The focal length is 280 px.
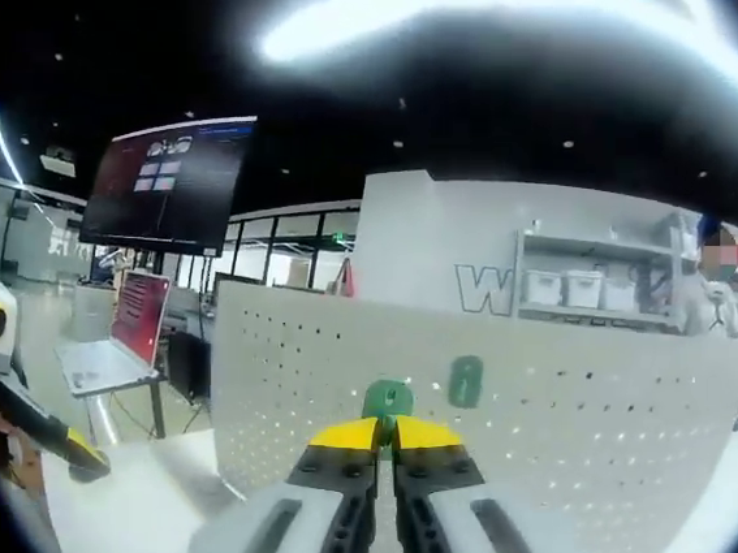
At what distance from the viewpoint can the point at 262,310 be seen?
32.6cm

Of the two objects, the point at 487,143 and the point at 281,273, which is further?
the point at 281,273

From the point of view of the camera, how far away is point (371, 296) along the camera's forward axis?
286.9cm

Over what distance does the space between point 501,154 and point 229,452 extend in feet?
9.334

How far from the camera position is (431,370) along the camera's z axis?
219 mm

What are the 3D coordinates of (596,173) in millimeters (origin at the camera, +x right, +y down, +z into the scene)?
(2247, -1072, 1907)

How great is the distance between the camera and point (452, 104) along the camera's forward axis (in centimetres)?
188.7

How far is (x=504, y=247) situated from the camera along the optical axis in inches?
96.54

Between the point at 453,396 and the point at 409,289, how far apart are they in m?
2.565

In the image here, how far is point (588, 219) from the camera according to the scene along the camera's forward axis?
6.710 feet

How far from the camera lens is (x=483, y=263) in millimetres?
2525

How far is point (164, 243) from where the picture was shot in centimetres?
51.2

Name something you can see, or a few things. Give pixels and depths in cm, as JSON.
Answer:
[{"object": "white pegboard", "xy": [561, 398], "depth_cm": 16.3}, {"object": "green hook", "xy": [388, 398], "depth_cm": 12.5}]

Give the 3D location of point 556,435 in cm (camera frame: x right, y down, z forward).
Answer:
(15.2, 12.8, 15.8)

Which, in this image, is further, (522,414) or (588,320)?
(588,320)

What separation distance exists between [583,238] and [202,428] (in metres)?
3.313

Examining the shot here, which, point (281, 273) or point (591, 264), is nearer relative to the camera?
point (591, 264)

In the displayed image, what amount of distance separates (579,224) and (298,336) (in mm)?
2854
